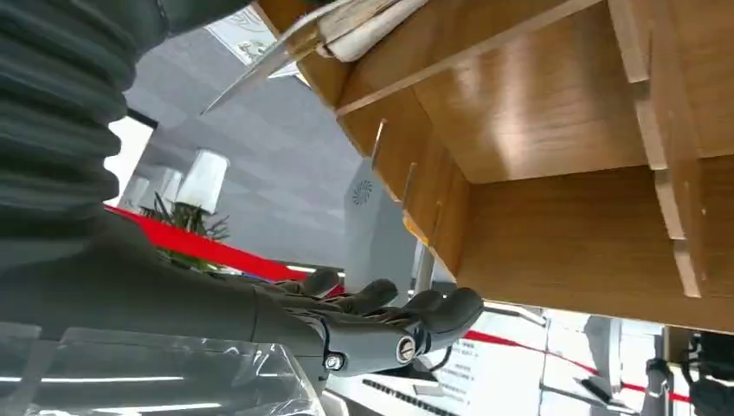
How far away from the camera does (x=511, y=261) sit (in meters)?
0.172

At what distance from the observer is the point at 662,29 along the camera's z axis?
0.101m

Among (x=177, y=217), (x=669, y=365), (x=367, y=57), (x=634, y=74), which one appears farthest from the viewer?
(x=177, y=217)

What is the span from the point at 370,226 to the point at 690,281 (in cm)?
105.2

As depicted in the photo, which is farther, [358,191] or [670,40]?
[358,191]

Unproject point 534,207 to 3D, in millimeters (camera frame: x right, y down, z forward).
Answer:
(78, -1, 174)

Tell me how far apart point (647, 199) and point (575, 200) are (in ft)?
0.086

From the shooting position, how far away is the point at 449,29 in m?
0.109

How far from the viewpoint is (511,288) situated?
0.168 m

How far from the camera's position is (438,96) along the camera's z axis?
0.560ft

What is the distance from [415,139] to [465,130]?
0.024 meters

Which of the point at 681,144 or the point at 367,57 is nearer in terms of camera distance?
the point at 681,144

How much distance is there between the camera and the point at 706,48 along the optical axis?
4.43 inches

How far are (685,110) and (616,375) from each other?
3534 millimetres

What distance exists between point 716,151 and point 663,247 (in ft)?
0.126

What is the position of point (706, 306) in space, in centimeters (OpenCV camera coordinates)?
(10.9, 3.1, 11.9)

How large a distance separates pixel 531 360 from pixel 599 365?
7.092 feet

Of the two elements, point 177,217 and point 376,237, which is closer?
point 376,237

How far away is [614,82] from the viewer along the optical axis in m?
0.131

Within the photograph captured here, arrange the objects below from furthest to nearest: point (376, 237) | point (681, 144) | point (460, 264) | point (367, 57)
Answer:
1. point (376, 237)
2. point (460, 264)
3. point (367, 57)
4. point (681, 144)

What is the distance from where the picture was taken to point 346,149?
2275 millimetres

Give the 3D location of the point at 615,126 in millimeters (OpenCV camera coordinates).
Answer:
(95, -32, 142)

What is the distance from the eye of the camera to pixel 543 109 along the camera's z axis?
151 mm
